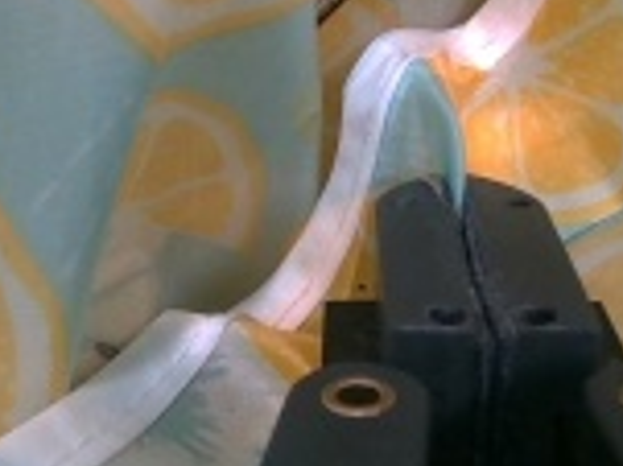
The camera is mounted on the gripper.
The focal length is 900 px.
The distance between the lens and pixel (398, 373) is 7.4 centimeters.
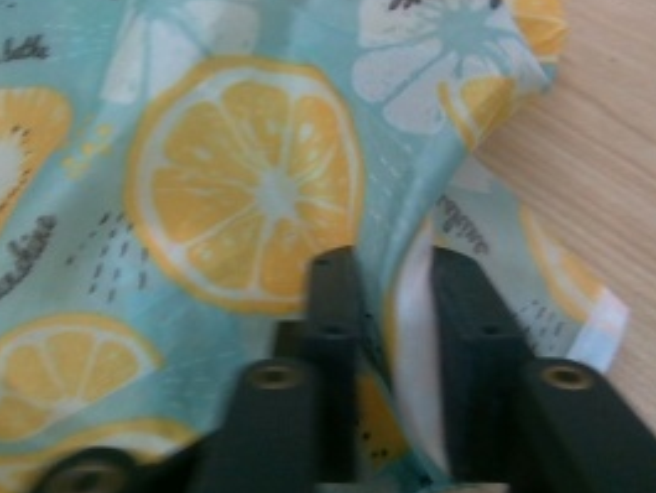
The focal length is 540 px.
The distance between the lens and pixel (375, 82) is 9.8 centimeters.
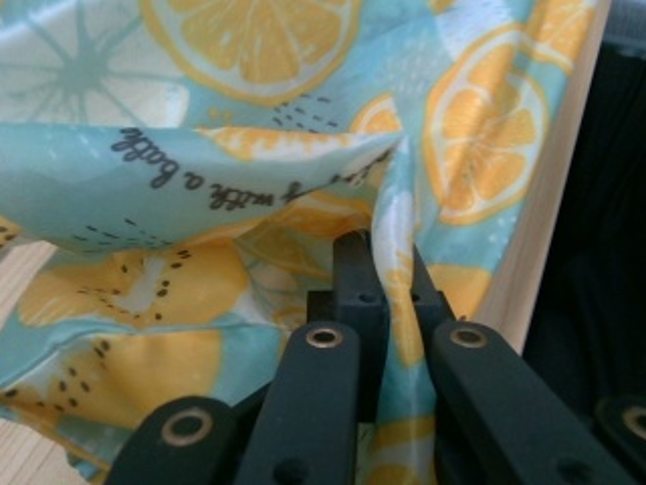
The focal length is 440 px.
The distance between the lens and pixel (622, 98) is 28.4 centimeters.
